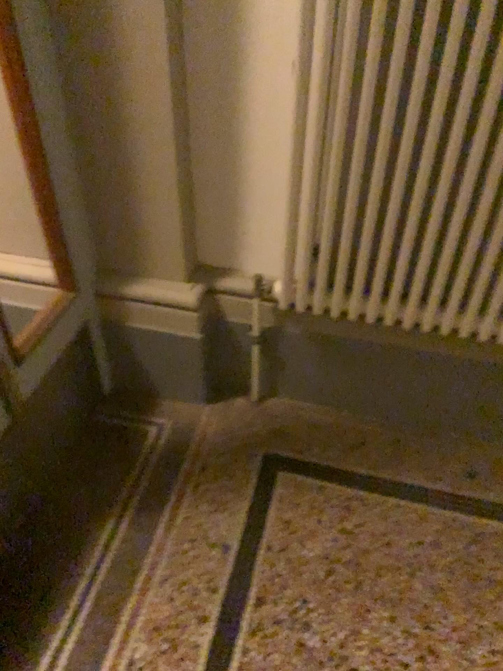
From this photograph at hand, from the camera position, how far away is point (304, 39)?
43.7 inches

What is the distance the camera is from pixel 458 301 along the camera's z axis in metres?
1.35

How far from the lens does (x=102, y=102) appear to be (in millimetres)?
1274

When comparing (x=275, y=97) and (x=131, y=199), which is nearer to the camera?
(x=275, y=97)

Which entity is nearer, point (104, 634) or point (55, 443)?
point (104, 634)

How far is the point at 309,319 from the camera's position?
5.20ft

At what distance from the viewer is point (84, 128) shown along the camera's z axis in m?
1.33

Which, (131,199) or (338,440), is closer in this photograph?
(131,199)

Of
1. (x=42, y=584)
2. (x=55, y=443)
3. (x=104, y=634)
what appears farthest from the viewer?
(x=55, y=443)

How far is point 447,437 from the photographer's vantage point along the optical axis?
5.52ft

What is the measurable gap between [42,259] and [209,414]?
677 millimetres

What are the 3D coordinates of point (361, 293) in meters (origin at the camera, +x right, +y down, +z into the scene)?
(0.29, -0.09, 1.46)

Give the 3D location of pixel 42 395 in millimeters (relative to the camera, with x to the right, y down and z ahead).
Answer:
(-526, 170, 1420)

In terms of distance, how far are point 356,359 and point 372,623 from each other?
27.0 inches

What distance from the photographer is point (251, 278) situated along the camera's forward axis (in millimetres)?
1592

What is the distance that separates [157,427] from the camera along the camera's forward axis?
5.64ft

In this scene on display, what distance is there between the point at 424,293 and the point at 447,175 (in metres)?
0.31

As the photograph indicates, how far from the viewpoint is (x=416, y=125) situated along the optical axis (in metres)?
1.17

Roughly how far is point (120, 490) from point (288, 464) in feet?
1.56

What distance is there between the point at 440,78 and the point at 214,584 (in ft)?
3.98

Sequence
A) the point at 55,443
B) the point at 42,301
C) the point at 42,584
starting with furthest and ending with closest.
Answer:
the point at 42,301, the point at 55,443, the point at 42,584

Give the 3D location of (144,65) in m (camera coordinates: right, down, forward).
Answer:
(-0.23, -0.56, 1.20)

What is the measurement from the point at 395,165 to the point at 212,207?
52 cm
